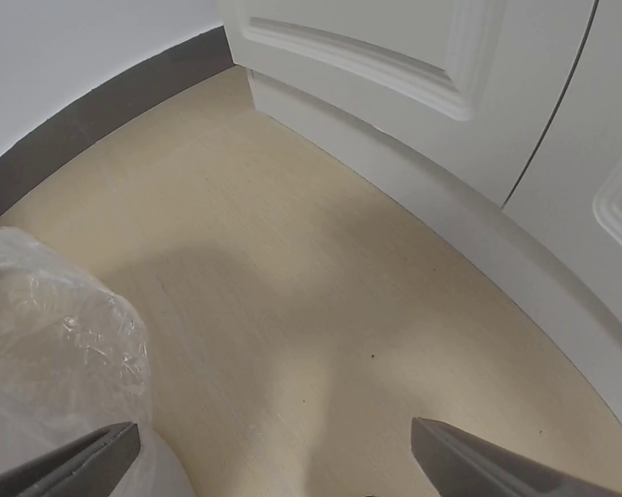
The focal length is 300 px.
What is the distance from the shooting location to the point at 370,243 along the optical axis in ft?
1.013

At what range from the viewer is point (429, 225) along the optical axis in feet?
1.023

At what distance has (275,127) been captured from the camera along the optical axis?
432mm

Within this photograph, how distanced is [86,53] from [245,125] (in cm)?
32.2

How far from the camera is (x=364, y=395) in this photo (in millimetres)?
226

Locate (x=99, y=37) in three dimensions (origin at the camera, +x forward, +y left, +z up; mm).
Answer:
(373, 346, 378)

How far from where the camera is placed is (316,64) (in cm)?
27.0

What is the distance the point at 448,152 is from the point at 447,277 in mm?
123

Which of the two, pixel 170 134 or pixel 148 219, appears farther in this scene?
pixel 170 134

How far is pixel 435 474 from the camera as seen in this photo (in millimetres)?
75

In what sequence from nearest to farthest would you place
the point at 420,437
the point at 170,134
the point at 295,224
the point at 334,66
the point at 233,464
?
the point at 420,437 < the point at 233,464 < the point at 334,66 < the point at 295,224 < the point at 170,134

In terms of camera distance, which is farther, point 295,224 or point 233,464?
point 295,224

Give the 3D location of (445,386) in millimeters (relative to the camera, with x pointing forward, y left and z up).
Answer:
(226, -116, -112)

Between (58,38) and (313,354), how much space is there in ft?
2.003

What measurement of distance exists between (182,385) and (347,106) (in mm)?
304

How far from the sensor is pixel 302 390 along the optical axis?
0.753 ft

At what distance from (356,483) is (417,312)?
0.155 m

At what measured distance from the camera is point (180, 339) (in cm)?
25.7

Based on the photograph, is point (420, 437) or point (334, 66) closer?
point (420, 437)

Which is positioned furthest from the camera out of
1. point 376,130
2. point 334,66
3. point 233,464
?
point 376,130

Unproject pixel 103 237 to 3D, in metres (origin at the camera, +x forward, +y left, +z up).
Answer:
(0.336, 0.272, 0.019)

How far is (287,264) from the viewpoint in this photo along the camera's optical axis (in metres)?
0.299

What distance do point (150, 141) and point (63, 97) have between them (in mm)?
193
